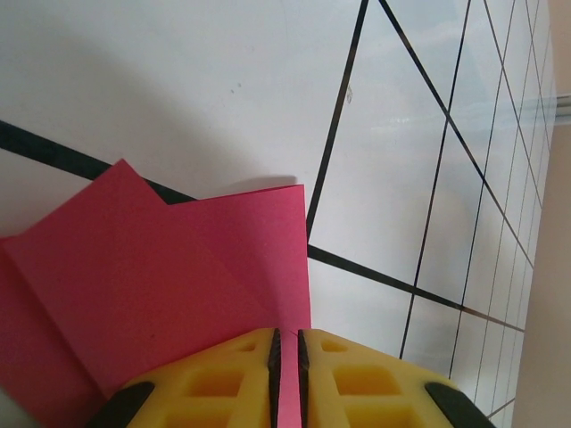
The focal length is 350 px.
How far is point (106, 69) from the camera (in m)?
0.063
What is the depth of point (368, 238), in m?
0.141
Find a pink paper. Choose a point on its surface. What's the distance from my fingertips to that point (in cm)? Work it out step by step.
Where the fingertips would meet: at (289, 344), depth ~ 9.4 cm
Pink paper: at (137, 296), depth ~ 6.8 cm
Forward = object depth - fingertip depth = 6.8 - 9.4 = -2.6 cm
Right of the fingertips ~ -3.0 cm
Down from the fingertips ~ -1.9 cm
Total distance = sqrt(forward**2 + right**2 + down**2) = sqrt((-2.6)**2 + (-3.0)**2 + (-1.9)**2) = 4.4 cm
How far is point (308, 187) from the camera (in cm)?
11.0
